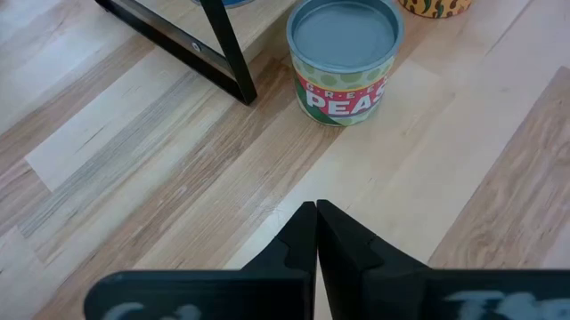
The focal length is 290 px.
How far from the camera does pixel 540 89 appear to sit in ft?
0.634

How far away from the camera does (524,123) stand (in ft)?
0.608

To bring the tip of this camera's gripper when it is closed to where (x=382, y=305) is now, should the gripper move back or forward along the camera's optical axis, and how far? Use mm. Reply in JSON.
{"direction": "back", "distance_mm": 61}

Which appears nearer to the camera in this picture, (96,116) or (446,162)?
(446,162)

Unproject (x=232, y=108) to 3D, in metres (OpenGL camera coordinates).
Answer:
(-0.041, 0.041, -0.216)

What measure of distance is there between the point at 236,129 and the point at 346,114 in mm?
79

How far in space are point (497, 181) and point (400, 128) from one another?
0.215 ft

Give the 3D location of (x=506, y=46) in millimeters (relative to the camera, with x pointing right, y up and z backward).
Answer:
(160, 86, -209)

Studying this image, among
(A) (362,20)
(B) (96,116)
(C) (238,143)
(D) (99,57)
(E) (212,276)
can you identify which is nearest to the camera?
(E) (212,276)

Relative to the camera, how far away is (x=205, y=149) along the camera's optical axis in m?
0.205

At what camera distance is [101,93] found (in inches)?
9.27

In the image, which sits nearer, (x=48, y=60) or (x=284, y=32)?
(x=284, y=32)

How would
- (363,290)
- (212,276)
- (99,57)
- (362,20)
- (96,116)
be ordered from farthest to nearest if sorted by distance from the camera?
(99,57) > (96,116) > (362,20) > (363,290) > (212,276)

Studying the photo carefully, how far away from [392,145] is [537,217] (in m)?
0.090

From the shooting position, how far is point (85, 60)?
0.252 metres

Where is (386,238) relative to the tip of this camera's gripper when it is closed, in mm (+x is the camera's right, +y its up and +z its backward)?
(48, -25, -59)

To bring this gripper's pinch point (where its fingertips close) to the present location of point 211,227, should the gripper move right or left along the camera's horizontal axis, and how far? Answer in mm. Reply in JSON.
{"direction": "left", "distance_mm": 59}

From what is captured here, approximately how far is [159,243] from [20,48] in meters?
0.244

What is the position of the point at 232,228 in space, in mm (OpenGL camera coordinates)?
(-35, -41, -181)

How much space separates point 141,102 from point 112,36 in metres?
0.087

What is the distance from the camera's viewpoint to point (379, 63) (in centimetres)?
14.9

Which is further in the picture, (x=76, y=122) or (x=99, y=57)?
(x=99, y=57)

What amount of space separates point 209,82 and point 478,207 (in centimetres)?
20.5

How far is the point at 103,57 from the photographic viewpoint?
251 millimetres

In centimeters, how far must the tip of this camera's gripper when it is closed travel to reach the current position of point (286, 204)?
7.5

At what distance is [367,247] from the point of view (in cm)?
6.8

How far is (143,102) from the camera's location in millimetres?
227
